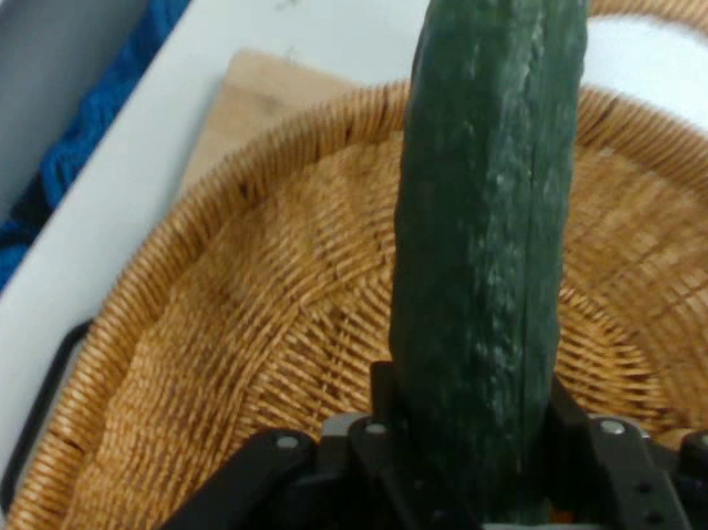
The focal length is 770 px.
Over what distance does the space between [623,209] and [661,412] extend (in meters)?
0.073

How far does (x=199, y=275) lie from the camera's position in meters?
0.276

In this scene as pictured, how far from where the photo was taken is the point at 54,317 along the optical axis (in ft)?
1.085

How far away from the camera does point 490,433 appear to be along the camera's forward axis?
0.137 metres

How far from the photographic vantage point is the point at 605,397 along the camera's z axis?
0.927 ft

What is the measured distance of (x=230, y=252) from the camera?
0.908 feet

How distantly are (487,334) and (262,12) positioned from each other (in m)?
0.267

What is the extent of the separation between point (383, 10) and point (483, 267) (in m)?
0.255

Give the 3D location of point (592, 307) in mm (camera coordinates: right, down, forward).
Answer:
(88, 16, 290)

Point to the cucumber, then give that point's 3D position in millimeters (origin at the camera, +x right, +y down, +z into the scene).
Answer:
[492,226], at (23, -6, 130)

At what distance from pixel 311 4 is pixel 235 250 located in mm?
142

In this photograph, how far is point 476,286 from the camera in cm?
13.2

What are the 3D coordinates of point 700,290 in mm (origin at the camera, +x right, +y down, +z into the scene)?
(121, 9, 277)

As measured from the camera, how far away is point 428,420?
0.139 m

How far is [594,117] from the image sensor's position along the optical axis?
27.3 centimetres
